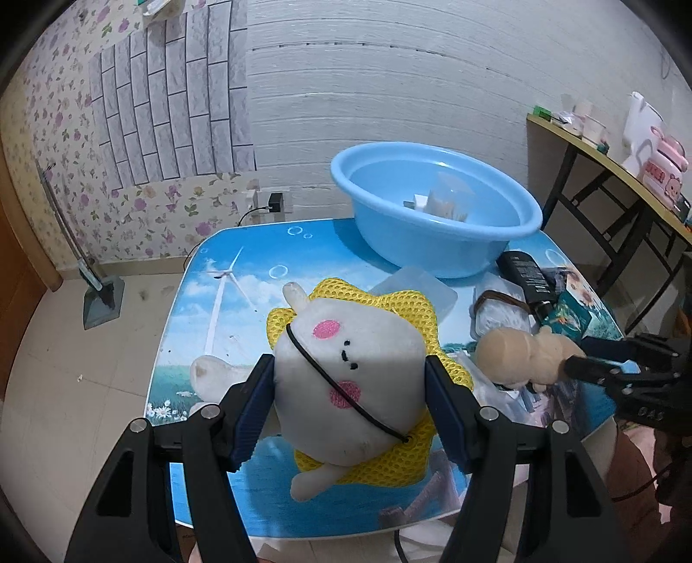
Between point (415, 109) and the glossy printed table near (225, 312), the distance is 74.5 centimeters.
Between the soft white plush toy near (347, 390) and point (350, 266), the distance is 21.1 centimeters.
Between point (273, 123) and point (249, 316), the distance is 66.5 centimeters.
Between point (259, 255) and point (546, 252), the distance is 43.8 centimeters.
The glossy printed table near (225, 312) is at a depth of 24.5 centimeters.
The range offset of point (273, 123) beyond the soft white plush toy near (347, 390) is 55.1 centimeters.
